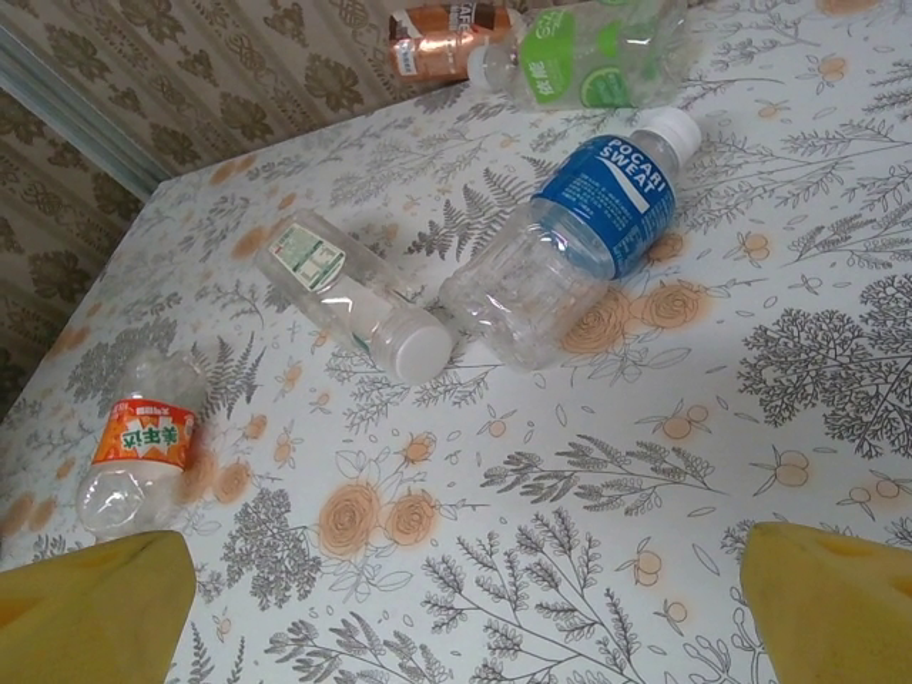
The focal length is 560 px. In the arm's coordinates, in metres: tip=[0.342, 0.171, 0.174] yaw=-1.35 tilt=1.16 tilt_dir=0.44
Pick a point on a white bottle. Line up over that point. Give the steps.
White bottle: pixel (334, 278)
Going straight down, the gripper lands at: (663, 670)
Gap right in the image ≈ -0.130 m
Gap up in the image ≈ 0.206 m
Image right, in the arm's axes = (cos(yaw), sin(yaw)) = (cos(-1.35), sin(-1.35)) = (0.219, -0.976)
Image up, in the arm's axes = (-sin(yaw), cos(yaw)) = (0.976, 0.219)
Move = gap right * image right + gap up * image up = -0.130 * (0.219, -0.976) + 0.206 * (0.976, 0.219) = (0.173, 0.172) m
New position = tip + move = (0.342, 0.171) + (0.173, 0.172) = (0.515, 0.343) m
Distance to move = sqrt(0.173^2 + 0.172^2) = 0.244 m
Lined up already (within 0.02 m)? 0.244 >= 0.02, so no
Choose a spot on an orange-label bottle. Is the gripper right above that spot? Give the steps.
Orange-label bottle: pixel (144, 431)
Going straight down, the gripper lands at: (663, 670)
Gap right in the image ≈ -0.288 m
Gap up in the image ≈ 0.153 m
Image right, in the arm's axes = (cos(yaw), sin(yaw)) = (cos(-1.35), sin(-1.35)) = (0.219, -0.976)
Image up, in the arm's axes = (-sin(yaw), cos(yaw)) = (0.976, 0.219)
Move = gap right * image right + gap up * image up = -0.288 * (0.219, -0.976) + 0.153 * (0.976, 0.219) = (0.086, 0.315) m
New position = tip + move = (0.342, 0.171) + (0.086, 0.315) = (0.428, 0.486) m
Distance to move = sqrt(0.086^2 + 0.315^2) = 0.327 m
Lined up (within 0.02 m)? 0.327 >= 0.02, so no
